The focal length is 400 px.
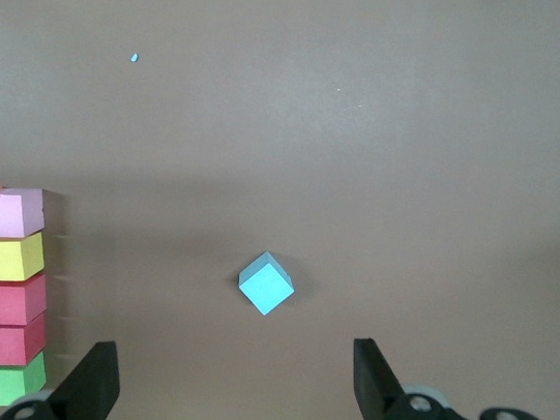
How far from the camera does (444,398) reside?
70.6 centimetres

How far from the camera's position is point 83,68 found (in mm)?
572

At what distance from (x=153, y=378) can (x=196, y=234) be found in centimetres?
26.0

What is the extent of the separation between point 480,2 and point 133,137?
0.56 m

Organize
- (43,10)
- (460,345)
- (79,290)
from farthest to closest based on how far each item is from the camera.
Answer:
(460,345) > (79,290) > (43,10)

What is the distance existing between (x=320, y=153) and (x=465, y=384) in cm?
47.2

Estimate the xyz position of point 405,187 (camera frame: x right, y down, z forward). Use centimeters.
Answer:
(19.6, -3.5, 63.6)

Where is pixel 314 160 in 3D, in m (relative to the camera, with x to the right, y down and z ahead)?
(0.052, -0.076, 0.619)

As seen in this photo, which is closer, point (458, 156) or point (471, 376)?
point (458, 156)

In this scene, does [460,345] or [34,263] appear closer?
[34,263]

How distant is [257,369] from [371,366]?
1.945 ft

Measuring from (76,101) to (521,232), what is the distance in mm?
727

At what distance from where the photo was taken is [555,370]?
71.0 centimetres

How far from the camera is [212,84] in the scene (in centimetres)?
58.9

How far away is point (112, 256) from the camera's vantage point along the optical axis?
0.63 meters

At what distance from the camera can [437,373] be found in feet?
2.29

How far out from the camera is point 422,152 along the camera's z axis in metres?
0.63

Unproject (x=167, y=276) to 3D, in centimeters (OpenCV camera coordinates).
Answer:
(-18.1, 10.7, 63.8)

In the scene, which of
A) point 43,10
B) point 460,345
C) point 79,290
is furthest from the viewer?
point 460,345

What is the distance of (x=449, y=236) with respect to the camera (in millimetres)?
655

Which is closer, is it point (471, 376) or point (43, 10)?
point (43, 10)

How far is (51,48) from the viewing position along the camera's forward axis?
0.56 metres

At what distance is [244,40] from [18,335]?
21.71 inches
